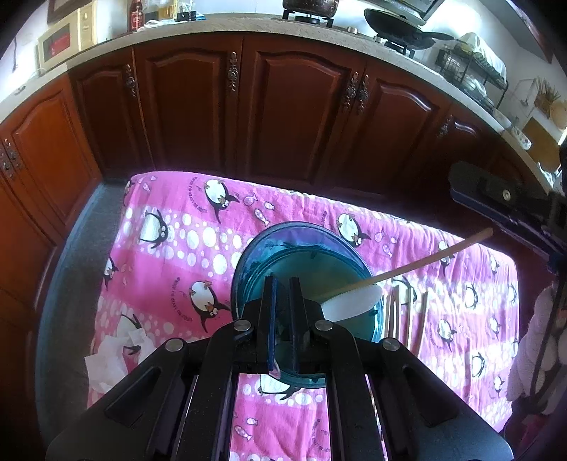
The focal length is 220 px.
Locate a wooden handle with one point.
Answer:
(436, 255)

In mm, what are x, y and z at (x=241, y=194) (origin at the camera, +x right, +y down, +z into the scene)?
(-53, -51, 293)

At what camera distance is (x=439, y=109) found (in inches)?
22.94

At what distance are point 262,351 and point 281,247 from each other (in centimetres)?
10.2

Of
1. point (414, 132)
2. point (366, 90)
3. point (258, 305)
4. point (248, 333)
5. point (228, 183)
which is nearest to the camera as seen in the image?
point (248, 333)

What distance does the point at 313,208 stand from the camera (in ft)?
0.973

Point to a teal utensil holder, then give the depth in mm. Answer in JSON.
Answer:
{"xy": [301, 270], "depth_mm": 175}

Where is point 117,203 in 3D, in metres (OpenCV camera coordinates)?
(-0.860, -0.154, 0.914)

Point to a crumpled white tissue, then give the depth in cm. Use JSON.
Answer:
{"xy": [113, 358], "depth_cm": 16.2}

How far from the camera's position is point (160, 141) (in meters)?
0.772

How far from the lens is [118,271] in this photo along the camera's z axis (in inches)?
9.96

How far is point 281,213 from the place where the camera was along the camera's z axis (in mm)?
292

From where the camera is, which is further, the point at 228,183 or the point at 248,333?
the point at 228,183

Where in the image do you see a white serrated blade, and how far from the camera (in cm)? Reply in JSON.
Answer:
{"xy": [353, 301], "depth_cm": 14.8}

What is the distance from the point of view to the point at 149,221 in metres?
0.268

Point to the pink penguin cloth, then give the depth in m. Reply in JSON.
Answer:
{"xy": [184, 248], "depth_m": 0.264}

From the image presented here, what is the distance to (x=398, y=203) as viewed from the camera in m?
1.049

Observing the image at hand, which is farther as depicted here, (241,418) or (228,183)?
(228,183)

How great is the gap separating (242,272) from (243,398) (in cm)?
16.8

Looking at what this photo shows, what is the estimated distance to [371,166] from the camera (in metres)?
0.872

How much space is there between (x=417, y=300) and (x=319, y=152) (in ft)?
2.299

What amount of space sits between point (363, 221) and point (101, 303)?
0.412 meters
